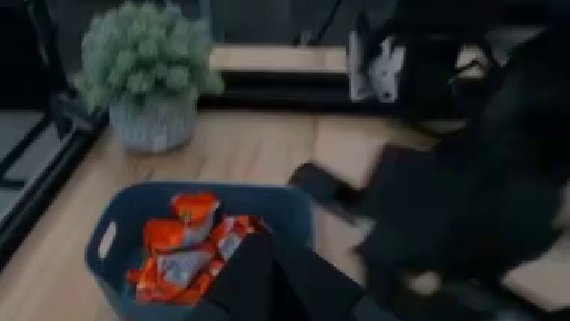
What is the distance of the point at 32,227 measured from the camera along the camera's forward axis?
41.1 cm

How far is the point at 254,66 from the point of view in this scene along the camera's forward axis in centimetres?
65.2

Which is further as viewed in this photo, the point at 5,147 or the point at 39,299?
the point at 5,147

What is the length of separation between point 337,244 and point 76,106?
0.326m

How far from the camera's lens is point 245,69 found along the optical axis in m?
0.626

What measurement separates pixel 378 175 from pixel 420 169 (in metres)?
0.021

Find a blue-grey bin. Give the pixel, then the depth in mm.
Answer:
(118,236), 353 mm

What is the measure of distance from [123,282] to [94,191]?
14.5cm

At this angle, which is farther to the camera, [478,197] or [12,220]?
[12,220]

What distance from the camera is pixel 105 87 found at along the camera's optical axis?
0.441 meters

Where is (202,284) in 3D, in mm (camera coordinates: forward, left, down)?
(317, 56, 83)

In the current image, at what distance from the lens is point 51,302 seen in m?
0.349

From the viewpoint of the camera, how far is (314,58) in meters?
0.664

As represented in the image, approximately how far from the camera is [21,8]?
194.0 centimetres

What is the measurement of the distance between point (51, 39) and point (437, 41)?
207.1 cm

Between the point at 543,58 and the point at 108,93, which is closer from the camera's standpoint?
the point at 543,58

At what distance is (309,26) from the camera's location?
2734 mm

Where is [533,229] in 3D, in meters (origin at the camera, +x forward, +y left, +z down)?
(0.201, -0.095, 0.027)
